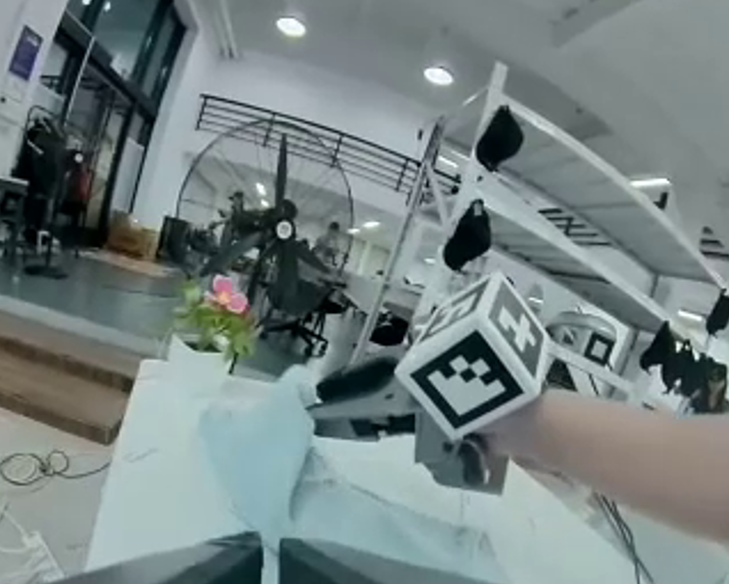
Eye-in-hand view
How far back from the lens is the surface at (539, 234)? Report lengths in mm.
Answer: 1485 millimeters
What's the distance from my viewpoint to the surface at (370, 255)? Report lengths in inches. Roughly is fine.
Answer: 288 inches
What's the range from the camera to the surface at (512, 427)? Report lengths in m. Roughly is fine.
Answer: 0.25 meters
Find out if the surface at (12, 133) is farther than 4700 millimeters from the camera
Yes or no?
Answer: no
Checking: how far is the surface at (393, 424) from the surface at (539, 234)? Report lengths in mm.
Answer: 1455 millimeters
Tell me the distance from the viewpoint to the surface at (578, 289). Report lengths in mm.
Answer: 2133 millimeters
